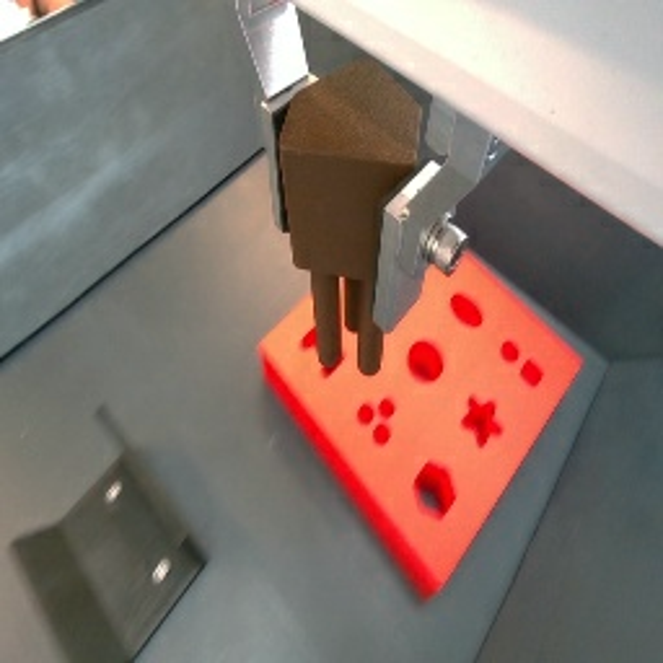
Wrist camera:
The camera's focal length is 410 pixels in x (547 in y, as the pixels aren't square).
[request] Where along the depth axis is the surface at <462, 542>, counting from the camera? Report lengths in mm. No need to be exact. Answer in JSON.
[reply] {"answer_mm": 327}
[request] Looking at this photo, would you say the surface at <501, 361> is nearer to the camera than the surface at <182, 22>? Answer in JSON.
[reply] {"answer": true}
[request] what is distance of the surface at <104, 374> to the camera
Report lengths in mm. No need to be exact. Answer in JSON.
[reply] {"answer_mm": 439}
[request] How far away from the viewer does the surface at <514, 584> sit? Report lengths in mm. No need to be exact. Answer in JSON.
[reply] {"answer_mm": 354}
[request] I need the actual distance from the surface at <182, 22> to the surface at <524, 604>, not the on-screen one. Report lengths in mm. No need to be exact. Answer in JSON.
[reply] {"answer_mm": 621}
[request] Give me the range from the camera to the surface at <524, 604>. Report lengths in mm. No need to be exact. Answer in JSON.
[reply] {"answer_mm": 337}
[request] Along the viewing direction, how far away is the surface at <19, 607>? Report lengths in mm. No need to be exact. Answer in JSON.
[reply] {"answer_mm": 344}
